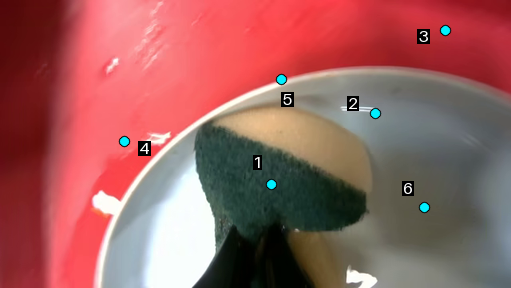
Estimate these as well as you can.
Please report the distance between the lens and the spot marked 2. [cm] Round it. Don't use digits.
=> Nine centimetres.
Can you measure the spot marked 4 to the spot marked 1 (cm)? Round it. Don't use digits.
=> Six centimetres.
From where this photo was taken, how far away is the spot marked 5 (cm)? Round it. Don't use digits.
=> Nine centimetres.
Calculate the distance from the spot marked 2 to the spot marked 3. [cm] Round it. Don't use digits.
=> Four centimetres.
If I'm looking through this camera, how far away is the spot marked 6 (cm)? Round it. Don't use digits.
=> Ten centimetres.
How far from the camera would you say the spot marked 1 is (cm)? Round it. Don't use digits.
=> Nine centimetres.
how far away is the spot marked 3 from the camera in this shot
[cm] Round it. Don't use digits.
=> Nine centimetres.
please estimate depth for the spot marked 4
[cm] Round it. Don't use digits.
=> Ten centimetres.
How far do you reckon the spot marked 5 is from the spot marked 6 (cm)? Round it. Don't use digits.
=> Seven centimetres.
